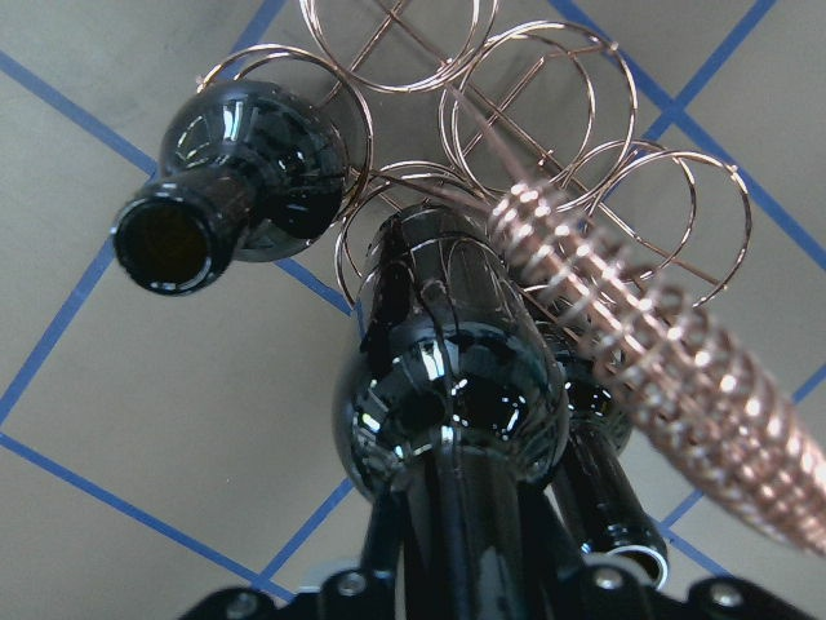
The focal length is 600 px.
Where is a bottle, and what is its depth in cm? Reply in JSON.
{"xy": [248, 187], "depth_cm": 19.8}
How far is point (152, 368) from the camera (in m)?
0.426
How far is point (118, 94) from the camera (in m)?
0.365
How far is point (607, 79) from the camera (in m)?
0.378
